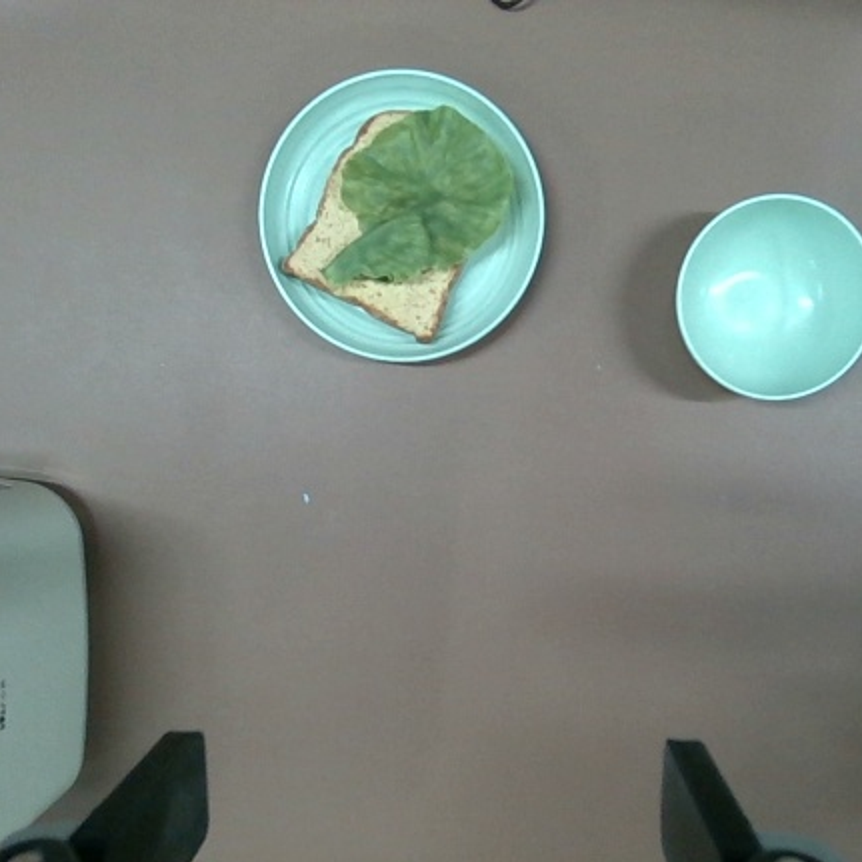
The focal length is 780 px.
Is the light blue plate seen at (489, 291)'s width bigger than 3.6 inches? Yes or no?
yes

